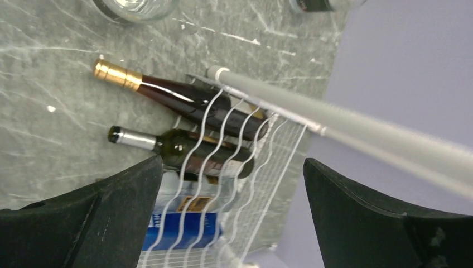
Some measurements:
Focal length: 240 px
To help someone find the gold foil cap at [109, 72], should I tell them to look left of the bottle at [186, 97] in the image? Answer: Yes.
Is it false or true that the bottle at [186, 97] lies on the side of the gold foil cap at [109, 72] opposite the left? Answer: True.
